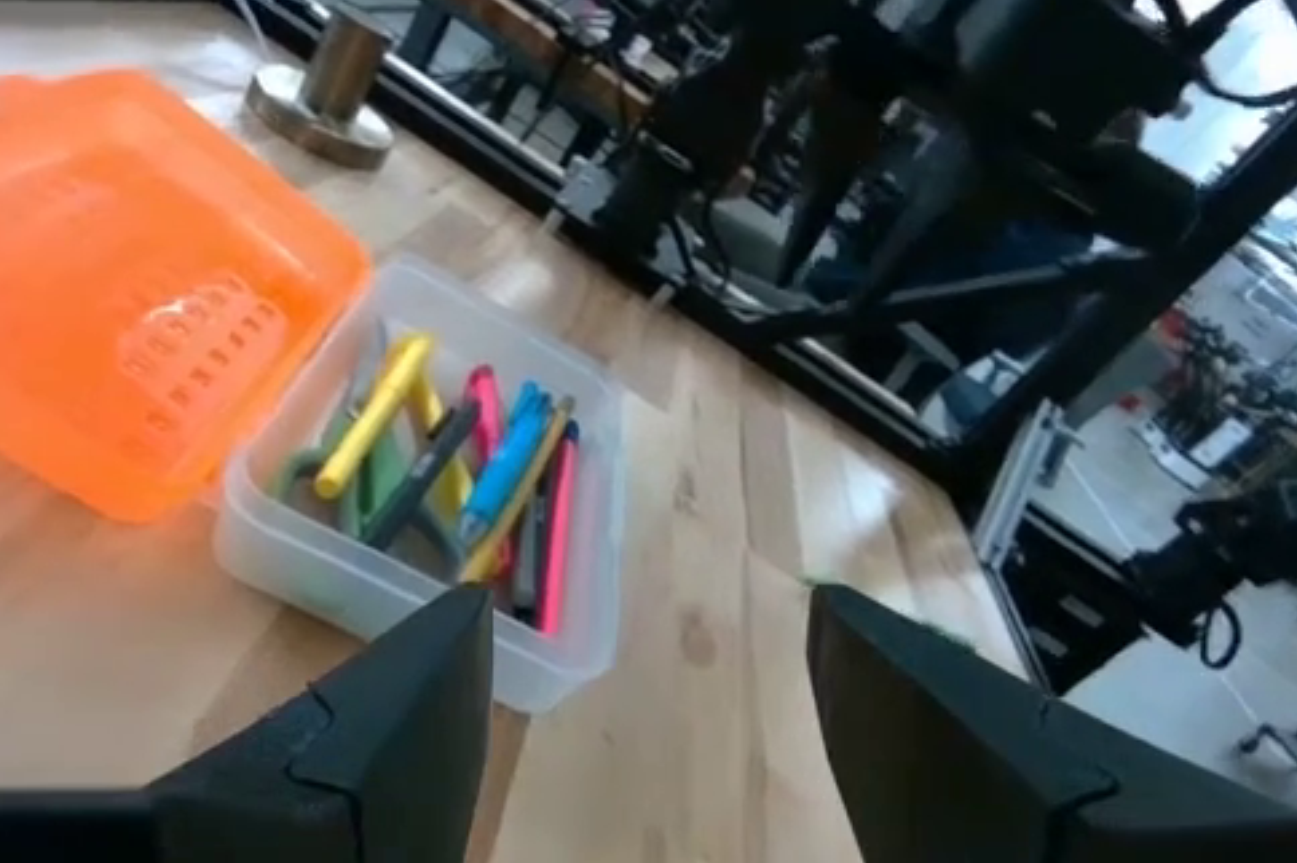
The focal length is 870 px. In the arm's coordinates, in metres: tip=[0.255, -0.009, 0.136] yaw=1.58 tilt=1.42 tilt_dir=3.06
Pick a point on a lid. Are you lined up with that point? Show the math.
Lid: pixel (33, 242)
Where the gripper would land if lowered straight down: below the picture
Offset right in the picture ≈ -0.173 m
Offset up in the picture ≈ 0.225 m
Picture right, in the arm's axes = (cos(yaw), sin(yaw)) = (cos(1.58), sin(1.58)) = (-0.009, 1.000)
Picture up, in the arm's axes = (-sin(yaw), cos(yaw)) = (-1.000, -0.009)
Move = offset right · picture right + offset up · picture up = -0.173 · (-0.009, 1.000) + 0.225 · (-1.000, -0.009) = (-0.223, -0.175) m
New position = tip + move = (0.255, -0.009) + (-0.223, -0.175) = (0.032, -0.184) m
Length of the move = √((-0.223)² + (-0.175)²) = 0.283 m
Lined up (within 0.02 m)? 0.283 ≥ 0.02, so no
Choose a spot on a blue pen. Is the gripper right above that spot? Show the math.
Blue pen: pixel (499, 475)
Where the gripper would land if lowered straight down: below the picture
Offset right in the picture ≈ 0.014 m
Offset up in the picture ≈ 0.215 m
Picture right, in the arm's axes = (cos(yaw), sin(yaw)) = (cos(1.58), sin(1.58)) = (-0.009, 1.000)
Picture up, in the arm's axes = (-sin(yaw), cos(yaw)) = (-1.000, -0.009)
Move = offset right · picture right + offset up · picture up = 0.014 · (-0.009, 1.000) + 0.215 · (-1.000, -0.009) = (-0.215, 0.012) m
New position = tip + move = (0.255, -0.009) + (-0.215, 0.012) = (0.040, 0.003) m
Length of the move = √((-0.215)² + 0.012²) = 0.215 m
Lined up (within 0.02 m)? 0.215 ≥ 0.02, so no
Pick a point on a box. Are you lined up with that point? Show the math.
Box: pixel (290, 556)
Where the gripper would land if lowered straight down: below the picture
Offset right in the picture ≈ -0.043 m
Offset up in the picture ≈ 0.119 m
Picture right, in the arm's axes = (cos(yaw), sin(yaw)) = (cos(1.58), sin(1.58)) = (-0.009, 1.000)
Picture up, in the arm's axes = (-sin(yaw), cos(yaw)) = (-1.000, -0.009)
Move = offset right · picture right + offset up · picture up = -0.043 · (-0.009, 1.000) + 0.119 · (-1.000, -0.009) = (-0.119, -0.044) m
New position = tip + move = (0.255, -0.009) + (-0.119, -0.044) = (0.136, -0.053) m
Length of the move = √((-0.119)² + (-0.044)²) = 0.127 m
Lined up (within 0.02 m)? 0.127 ≥ 0.02, so no
